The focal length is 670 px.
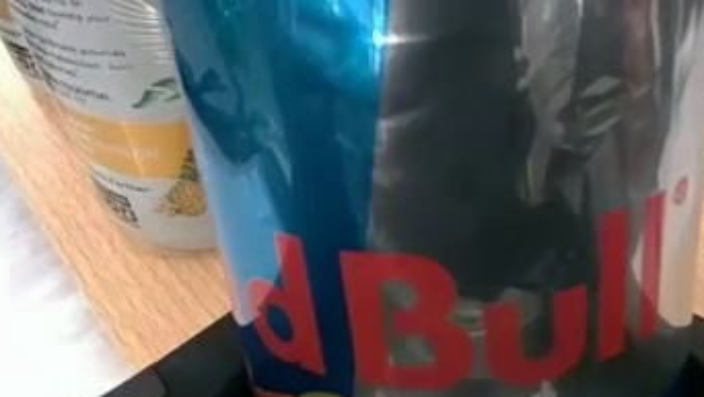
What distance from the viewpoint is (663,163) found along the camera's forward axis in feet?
0.20

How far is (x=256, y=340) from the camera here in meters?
0.07

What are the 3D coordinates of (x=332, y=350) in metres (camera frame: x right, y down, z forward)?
(-0.002, 0.015, 0.066)

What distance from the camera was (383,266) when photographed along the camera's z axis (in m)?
0.06

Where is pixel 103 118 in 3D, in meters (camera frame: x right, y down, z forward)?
(-0.056, -0.018, 0.152)

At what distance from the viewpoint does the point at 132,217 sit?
166mm

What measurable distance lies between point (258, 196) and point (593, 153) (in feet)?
0.10

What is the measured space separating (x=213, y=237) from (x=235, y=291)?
0.10 m

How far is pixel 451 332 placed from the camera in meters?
0.06

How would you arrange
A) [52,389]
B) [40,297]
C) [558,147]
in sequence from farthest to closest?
1. [40,297]
2. [52,389]
3. [558,147]

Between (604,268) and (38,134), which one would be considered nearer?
(604,268)

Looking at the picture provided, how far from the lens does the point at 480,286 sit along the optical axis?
0.196 feet

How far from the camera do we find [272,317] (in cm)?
6.9

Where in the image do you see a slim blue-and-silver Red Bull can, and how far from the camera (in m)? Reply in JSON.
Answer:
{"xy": [466, 147], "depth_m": 0.056}

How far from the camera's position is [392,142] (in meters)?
0.06

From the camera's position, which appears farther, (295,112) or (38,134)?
(38,134)

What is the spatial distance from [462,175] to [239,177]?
0.02 m
